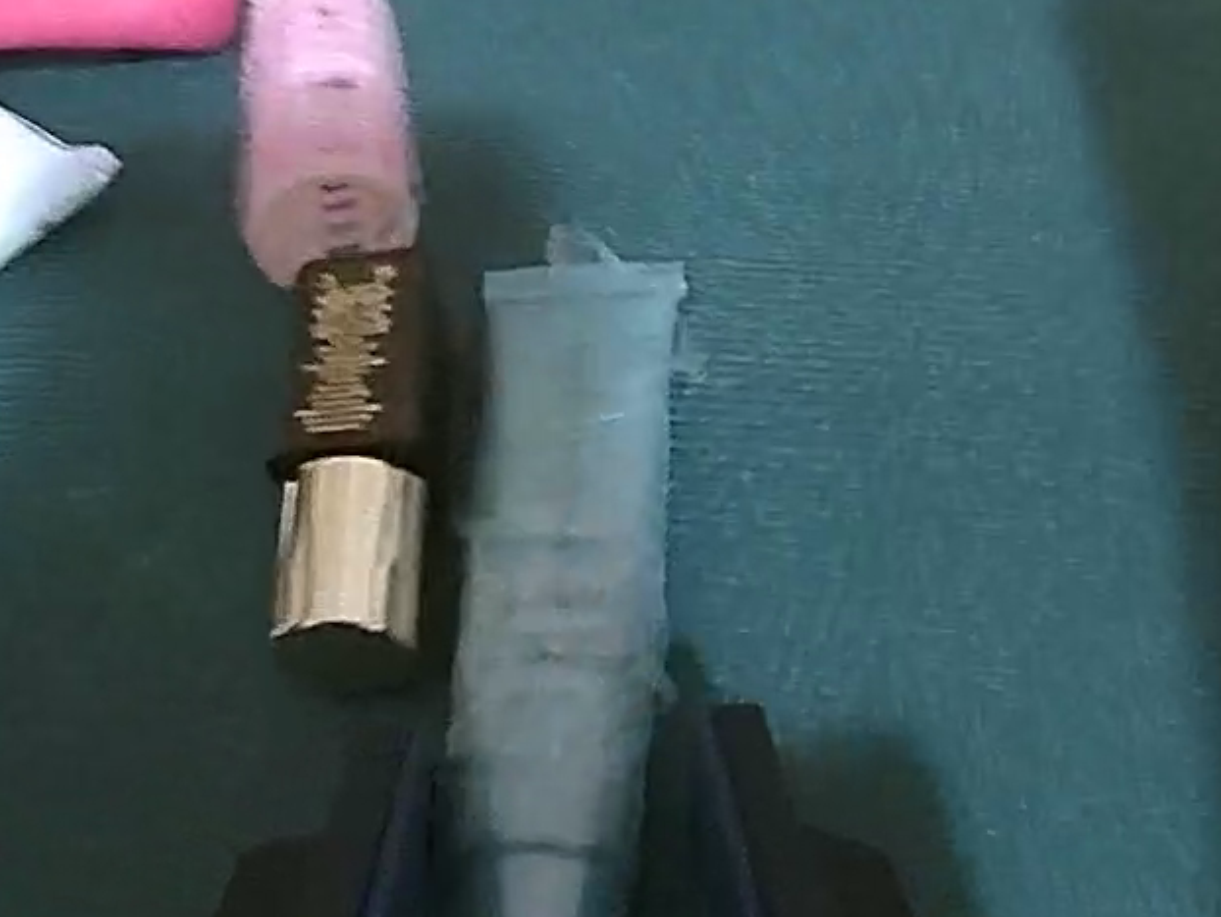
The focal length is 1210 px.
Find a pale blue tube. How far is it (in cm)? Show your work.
Position in the image: (562, 613)
Edge pixels: (465, 607), (666, 623)
Size in pixels = sqrt((666 - 465)**2 + (623 - 607)**2) = 202 px
Actual size ~ 2.2 cm
Depth = focal length * actual size / size in pixels = 1210 * 2.2 / 202 = 13.2 cm
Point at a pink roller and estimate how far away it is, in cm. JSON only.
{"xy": [83, 0], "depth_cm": 21.8}
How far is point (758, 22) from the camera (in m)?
0.21
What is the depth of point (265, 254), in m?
0.17
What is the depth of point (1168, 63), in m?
0.19
